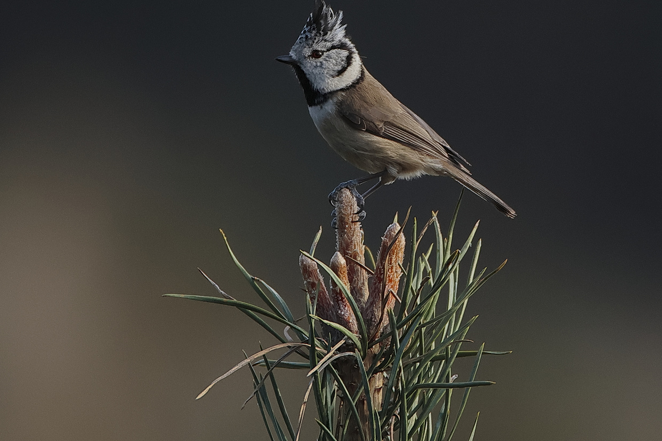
Longest side of the bird — how long?
1. 106 mm
2. 158 mm
3. 48 mm
4. 71 mm
1. 106 mm
Before I do anything, I need to know how wide the bird is.
1. 45 mm
2. 27 mm
1. 45 mm
